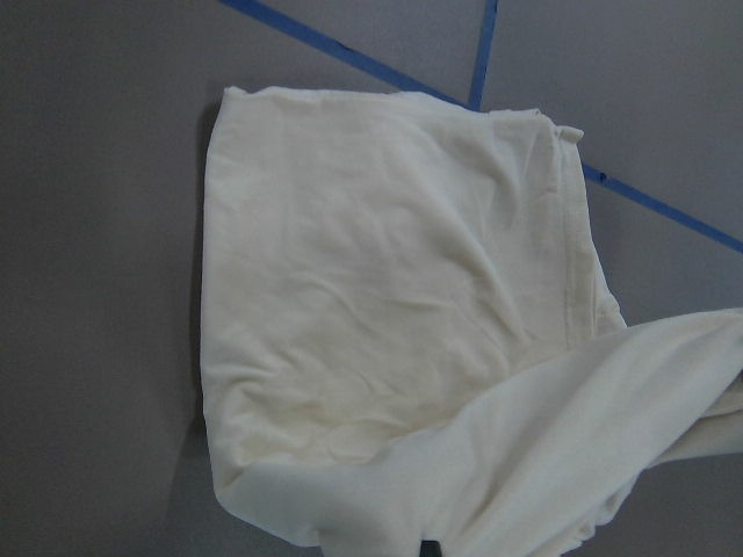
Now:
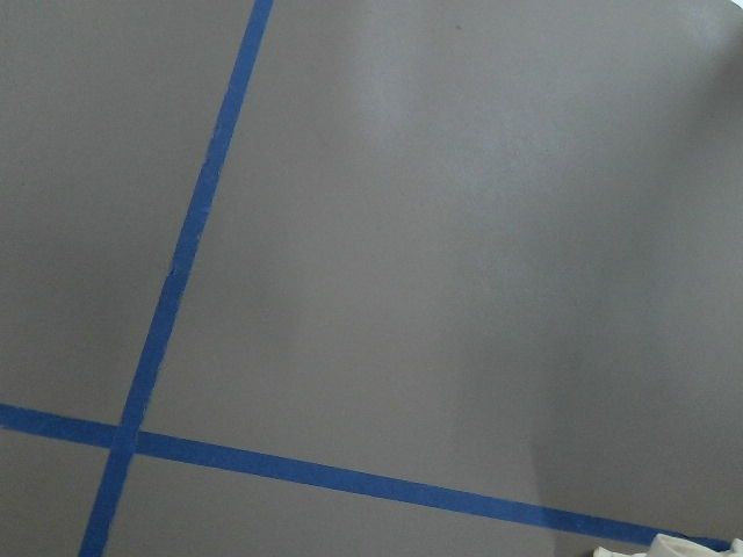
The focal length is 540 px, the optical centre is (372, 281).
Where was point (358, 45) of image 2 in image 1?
out of view
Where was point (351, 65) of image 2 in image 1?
out of view
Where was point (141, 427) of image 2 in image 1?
out of view
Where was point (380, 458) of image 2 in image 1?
out of view
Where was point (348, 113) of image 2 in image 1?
out of view
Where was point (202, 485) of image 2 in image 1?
out of view
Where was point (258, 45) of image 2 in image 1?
out of view
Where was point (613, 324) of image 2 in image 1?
out of view
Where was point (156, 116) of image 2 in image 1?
out of view
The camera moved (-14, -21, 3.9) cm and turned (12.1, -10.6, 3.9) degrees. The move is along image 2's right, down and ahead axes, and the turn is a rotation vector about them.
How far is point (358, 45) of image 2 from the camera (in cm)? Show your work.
Match in image 1: out of view, so can't triangulate
Depth ≈ 32.4 cm
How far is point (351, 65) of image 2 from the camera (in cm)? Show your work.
Match in image 1: out of view, so can't triangulate
Depth ≈ 31.9 cm
